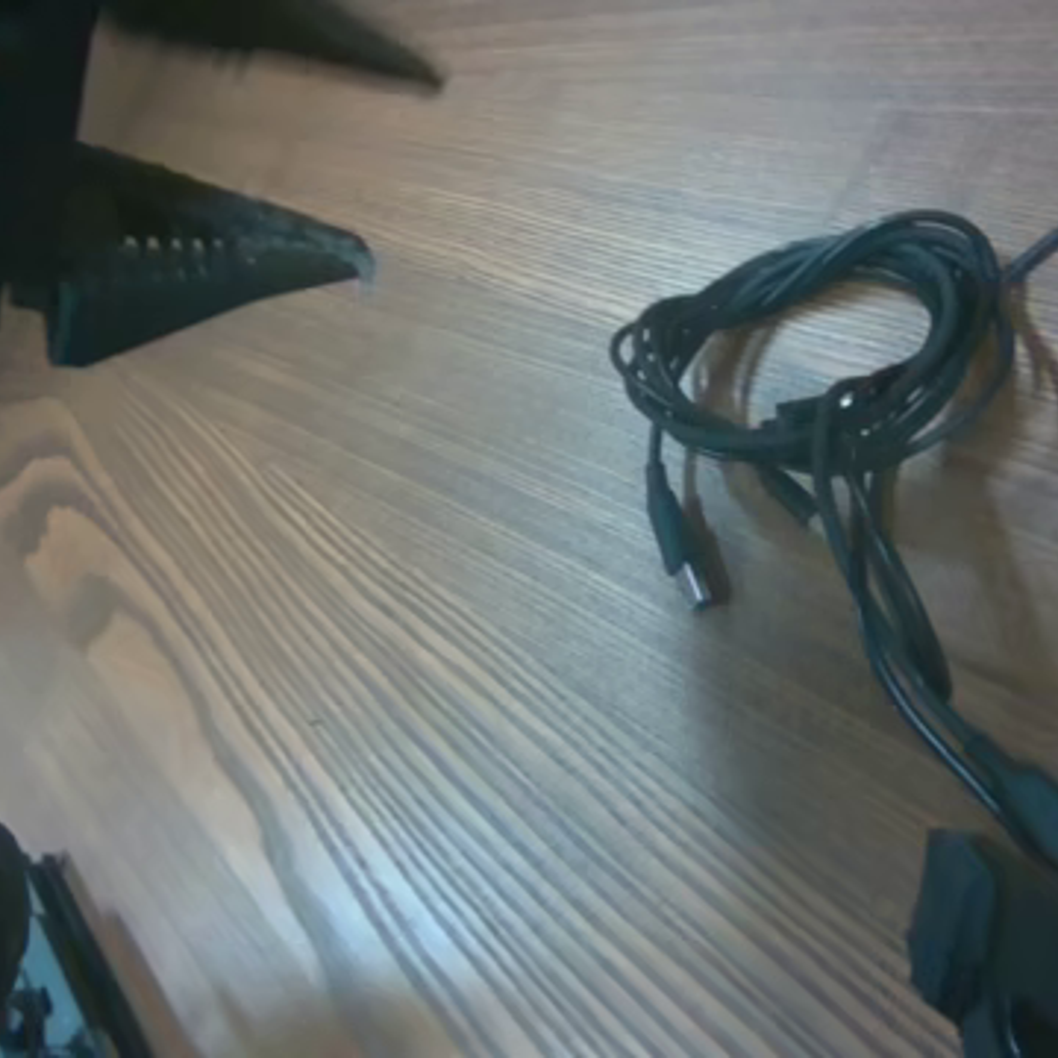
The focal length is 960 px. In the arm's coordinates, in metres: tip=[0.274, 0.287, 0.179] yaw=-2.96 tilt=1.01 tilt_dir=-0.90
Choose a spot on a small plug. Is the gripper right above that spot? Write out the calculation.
Small plug: pixel (680, 548)
Going straight down, the gripper lands at: (947, 919)
Error right in the image ≈ -0.062 m
Error up in the image ≈ 0.113 m
Image right, in the arm's axes = (cos(yaw), sin(yaw)) = (cos(-2.96), sin(-2.96)) = (-0.984, -0.181)
Image up, in the arm's axes = (-sin(yaw), cos(yaw)) = (0.181, -0.984)
Move = error right * image right + error up * image up = -0.062 * (-0.984, -0.181) + 0.113 * (0.181, -0.984) = (0.081, -0.100) m
New position = tip + move = (0.274, 0.287) + (0.081, -0.100) = (0.355, 0.187) m
Distance to move = sqrt(0.081^2 + (-0.100)^2) = 0.129 m
Lined up (within 0.02 m)? 0.129 >= 0.02, so no
